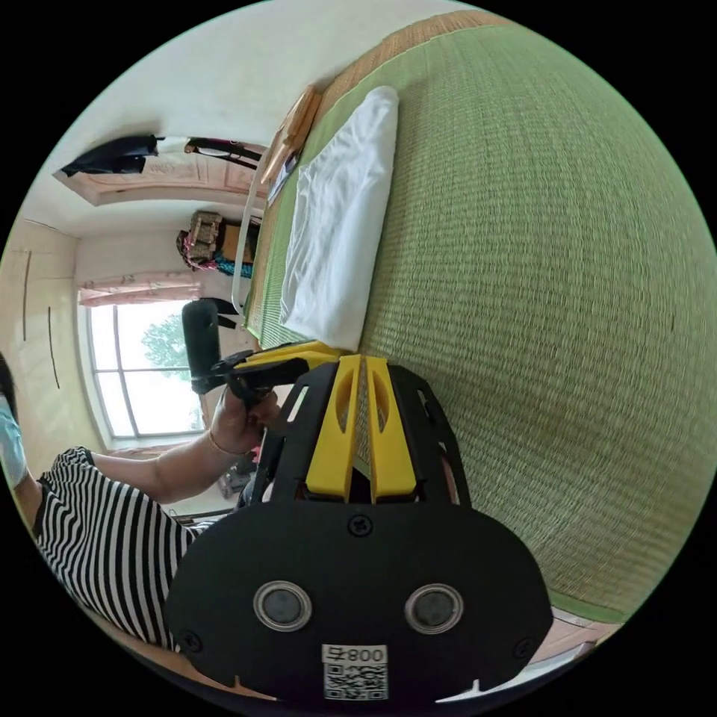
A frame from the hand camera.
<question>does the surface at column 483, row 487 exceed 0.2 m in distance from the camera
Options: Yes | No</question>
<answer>No</answer>
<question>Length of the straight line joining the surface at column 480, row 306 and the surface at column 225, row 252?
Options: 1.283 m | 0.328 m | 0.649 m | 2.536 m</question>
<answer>2.536 m</answer>
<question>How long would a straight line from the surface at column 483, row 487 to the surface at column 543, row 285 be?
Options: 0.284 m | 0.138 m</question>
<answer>0.138 m</answer>
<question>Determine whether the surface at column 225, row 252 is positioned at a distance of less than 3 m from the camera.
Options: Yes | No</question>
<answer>Yes</answer>
